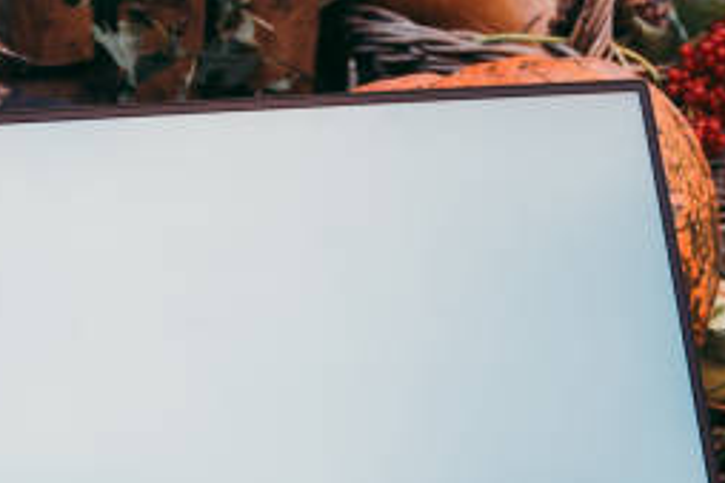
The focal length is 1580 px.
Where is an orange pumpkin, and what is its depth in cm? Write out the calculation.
Pixel: (669, 141)
Opposite edges: (492, 61), (715, 230)
Size in the image = sqrt((715 - 492)**2 + (230 - 61)**2) = 280 px
Actual size ~ 16.5 cm
Depth = focal length * actual size / size in the image = 1580 * 16.5 / 280 = 93.1 cm
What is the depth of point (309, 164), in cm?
67.1
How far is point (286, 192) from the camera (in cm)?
66.7
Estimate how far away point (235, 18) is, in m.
0.99
